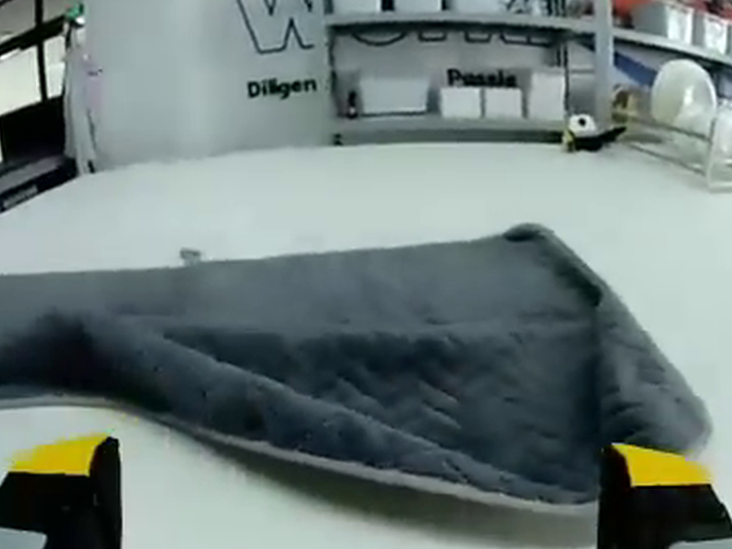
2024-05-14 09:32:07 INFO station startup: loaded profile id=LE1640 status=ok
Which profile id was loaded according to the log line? LE1640
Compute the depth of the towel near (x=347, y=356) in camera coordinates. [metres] Along the camera's viewing axis, the towel near (x=347, y=356) is 0.259 m out.
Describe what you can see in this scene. A dark grey-blue piece of quilted cloth lies partly folded on a large white surface, with two black and yellow gripper tips at the bottom corners. Behind it are shelves holding white containers, and a wall with dark lettering. A rack with round, pale dish-like items stands at the right.
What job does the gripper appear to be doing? Folding or spreading out a cloth
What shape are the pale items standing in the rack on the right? Round, like plates
